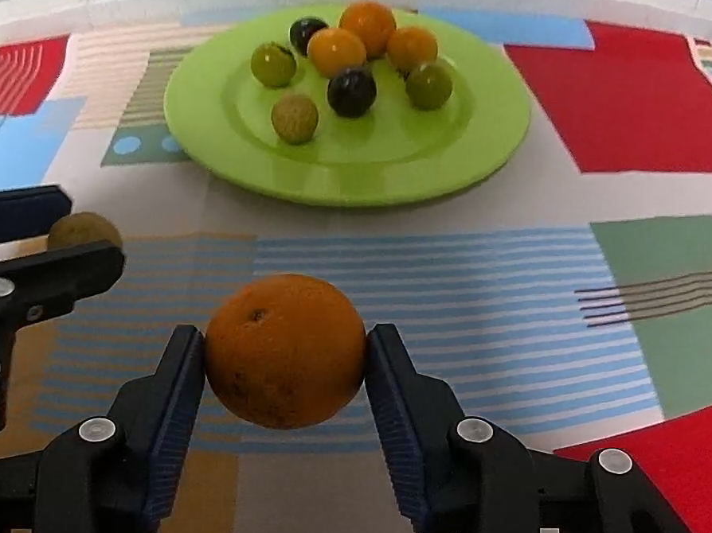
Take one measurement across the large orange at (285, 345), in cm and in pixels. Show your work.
Real size ≈ 3.6 cm
Edges: (285, 274), (285, 428)
Size in the image = 428 - 274 = 154 px
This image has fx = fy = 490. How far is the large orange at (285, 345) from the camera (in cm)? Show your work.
Distance = focal length · real size / size in the image = 490 · 3.6 / 154 = 11.5 cm
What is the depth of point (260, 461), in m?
0.15
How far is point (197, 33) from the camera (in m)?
0.36
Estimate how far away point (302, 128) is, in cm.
25.5
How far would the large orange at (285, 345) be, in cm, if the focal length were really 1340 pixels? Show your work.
Distance = focal length · real size / size in the image = 1340 · 3.6 / 154 = 31.3 cm
